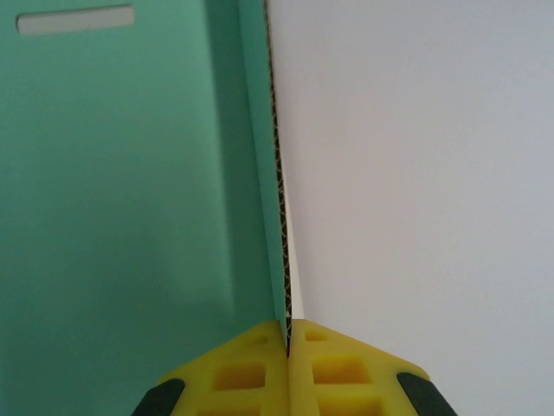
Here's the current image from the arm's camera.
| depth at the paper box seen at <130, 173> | 104 millimetres |
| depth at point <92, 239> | 103 millimetres |
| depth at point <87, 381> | 103 millimetres |
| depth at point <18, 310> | 101 millimetres |
